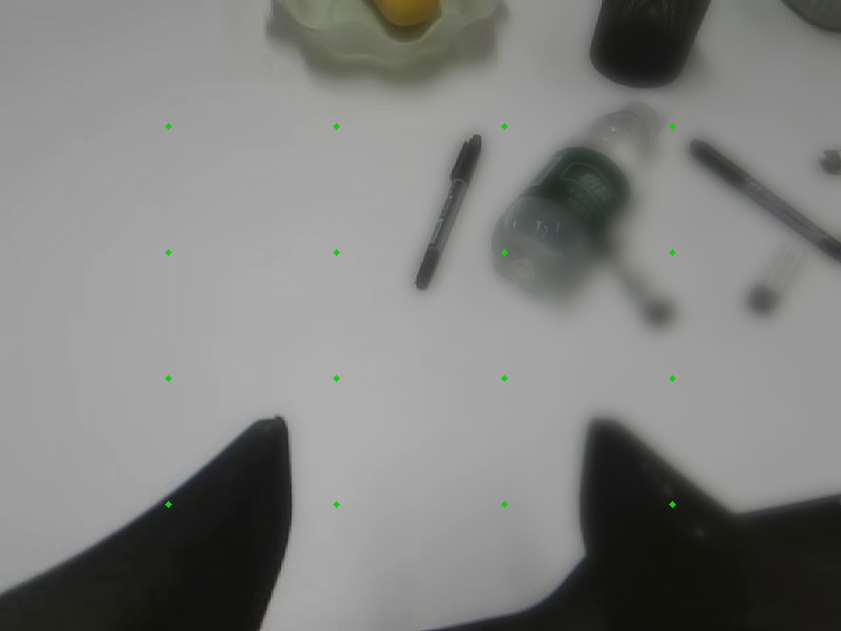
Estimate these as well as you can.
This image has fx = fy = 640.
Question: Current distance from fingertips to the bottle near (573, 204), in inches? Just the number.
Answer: 11.2

